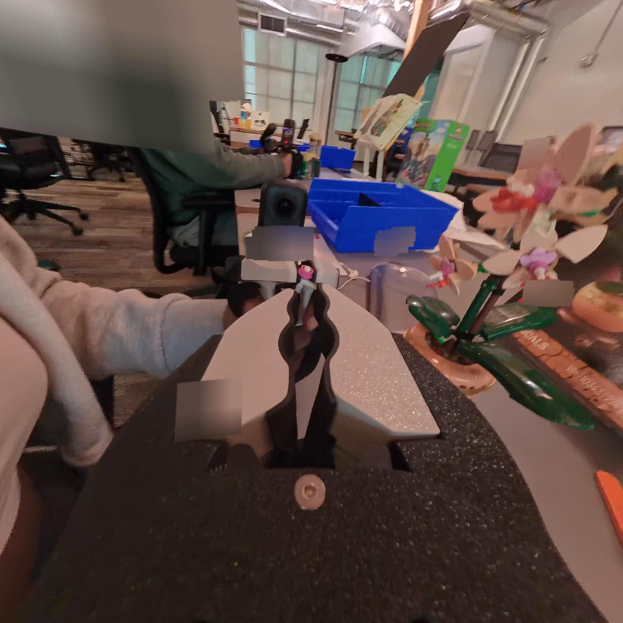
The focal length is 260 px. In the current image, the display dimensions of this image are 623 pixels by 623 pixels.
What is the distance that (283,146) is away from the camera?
3.132ft

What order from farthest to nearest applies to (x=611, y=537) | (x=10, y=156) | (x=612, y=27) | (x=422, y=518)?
(x=612, y=27)
(x=10, y=156)
(x=611, y=537)
(x=422, y=518)

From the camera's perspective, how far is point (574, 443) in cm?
25.5

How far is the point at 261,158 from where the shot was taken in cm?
87.2

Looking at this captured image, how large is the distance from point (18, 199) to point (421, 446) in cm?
310.1

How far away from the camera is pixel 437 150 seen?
35.57 inches

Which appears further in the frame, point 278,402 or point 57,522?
point 57,522

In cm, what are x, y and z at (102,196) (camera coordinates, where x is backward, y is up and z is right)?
(-296.0, 129.9, -236.5)

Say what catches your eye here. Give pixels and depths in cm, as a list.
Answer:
- blue bin (381, 215): 52.0 cm
- orange brick separator (610, 505): 20.7 cm

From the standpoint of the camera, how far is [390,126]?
3.307ft

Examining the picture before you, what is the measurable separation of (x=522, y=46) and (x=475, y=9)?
1.239 meters

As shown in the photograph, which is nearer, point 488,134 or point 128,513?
point 128,513

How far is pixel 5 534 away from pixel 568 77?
644.2 centimetres

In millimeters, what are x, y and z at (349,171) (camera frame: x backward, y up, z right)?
(-1584, 847, 229)

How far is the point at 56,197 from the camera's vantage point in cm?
272.8

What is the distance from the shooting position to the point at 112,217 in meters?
2.485

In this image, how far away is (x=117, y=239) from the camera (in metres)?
2.109

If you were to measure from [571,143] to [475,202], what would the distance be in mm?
63
